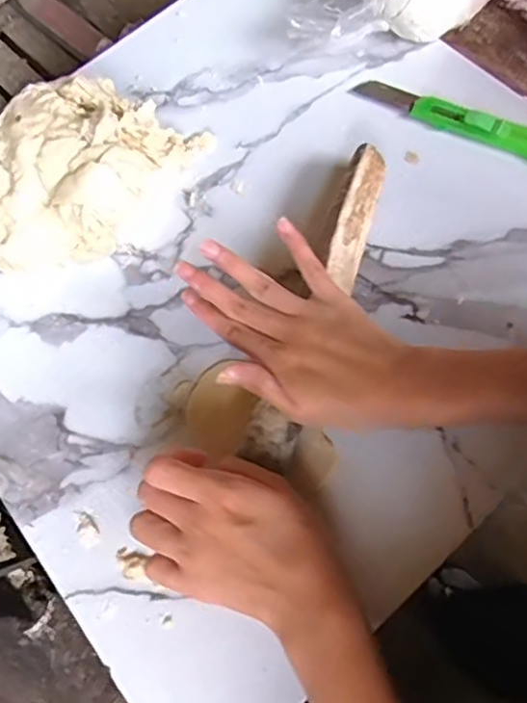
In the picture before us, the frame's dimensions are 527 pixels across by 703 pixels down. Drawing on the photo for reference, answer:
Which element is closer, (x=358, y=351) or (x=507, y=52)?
(x=358, y=351)

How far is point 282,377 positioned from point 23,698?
0.44m

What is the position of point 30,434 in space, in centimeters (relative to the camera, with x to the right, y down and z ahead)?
(-16.4, 5.8, 44.5)

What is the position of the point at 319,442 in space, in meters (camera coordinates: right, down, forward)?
(0.037, 0.059, 0.416)

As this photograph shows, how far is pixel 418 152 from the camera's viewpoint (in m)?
0.48

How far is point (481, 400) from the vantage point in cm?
35.3

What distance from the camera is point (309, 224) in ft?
1.47

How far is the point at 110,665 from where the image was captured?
39.4 centimetres

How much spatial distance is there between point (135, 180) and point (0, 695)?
0.49m

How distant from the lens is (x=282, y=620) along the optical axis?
34.2cm

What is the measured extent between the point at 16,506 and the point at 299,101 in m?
0.38

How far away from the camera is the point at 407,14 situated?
0.48 m

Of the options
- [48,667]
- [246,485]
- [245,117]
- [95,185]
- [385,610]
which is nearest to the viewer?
[246,485]

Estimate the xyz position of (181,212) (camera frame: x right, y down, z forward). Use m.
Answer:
(-0.065, -0.111, 0.489)

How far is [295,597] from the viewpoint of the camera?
0.34 m

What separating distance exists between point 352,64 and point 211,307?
267 mm

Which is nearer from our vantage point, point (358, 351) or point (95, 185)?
point (358, 351)

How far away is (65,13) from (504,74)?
2.611 ft

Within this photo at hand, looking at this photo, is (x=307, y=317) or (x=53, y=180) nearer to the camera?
(x=307, y=317)

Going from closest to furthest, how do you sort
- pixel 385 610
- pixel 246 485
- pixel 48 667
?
1. pixel 246 485
2. pixel 385 610
3. pixel 48 667

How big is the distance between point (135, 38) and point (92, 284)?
10.26 inches

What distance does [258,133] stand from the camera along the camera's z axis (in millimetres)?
506

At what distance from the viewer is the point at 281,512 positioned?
349 millimetres
